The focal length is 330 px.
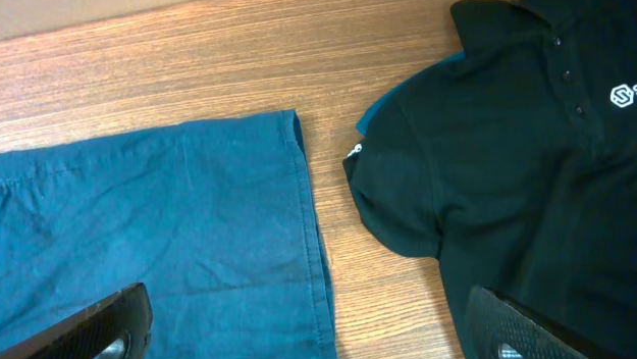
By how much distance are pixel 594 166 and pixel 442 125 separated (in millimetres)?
142

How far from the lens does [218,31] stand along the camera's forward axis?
1.175 ft

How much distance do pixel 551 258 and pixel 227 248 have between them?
0.938ft

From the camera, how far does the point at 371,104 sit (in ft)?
1.12

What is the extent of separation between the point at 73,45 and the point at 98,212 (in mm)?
191

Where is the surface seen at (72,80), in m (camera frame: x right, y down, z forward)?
(-0.261, -0.105, 0.345)

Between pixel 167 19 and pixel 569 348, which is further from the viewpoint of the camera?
pixel 167 19

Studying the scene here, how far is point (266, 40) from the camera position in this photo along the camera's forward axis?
1.169 ft

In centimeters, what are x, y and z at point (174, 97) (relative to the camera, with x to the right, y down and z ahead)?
(-14.9, -8.5, 34.2)

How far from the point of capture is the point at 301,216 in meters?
0.31

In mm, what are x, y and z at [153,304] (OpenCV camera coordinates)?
(-148, 112, 293)

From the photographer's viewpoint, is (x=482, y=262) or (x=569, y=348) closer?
(x=569, y=348)

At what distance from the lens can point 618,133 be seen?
30.2cm

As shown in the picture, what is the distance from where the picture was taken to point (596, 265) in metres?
0.28

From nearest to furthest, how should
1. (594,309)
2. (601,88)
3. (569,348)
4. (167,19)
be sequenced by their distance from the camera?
(569,348)
(594,309)
(601,88)
(167,19)

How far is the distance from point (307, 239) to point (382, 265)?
74mm

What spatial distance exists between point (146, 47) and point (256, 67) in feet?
0.40

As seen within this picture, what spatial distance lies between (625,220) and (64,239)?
0.51 metres

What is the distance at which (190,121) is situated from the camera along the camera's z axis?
13.16 inches

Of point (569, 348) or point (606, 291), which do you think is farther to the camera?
point (606, 291)

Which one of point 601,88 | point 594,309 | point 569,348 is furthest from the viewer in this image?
point 601,88

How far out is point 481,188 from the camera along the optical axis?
0.30m

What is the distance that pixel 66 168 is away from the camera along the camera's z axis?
0.32m
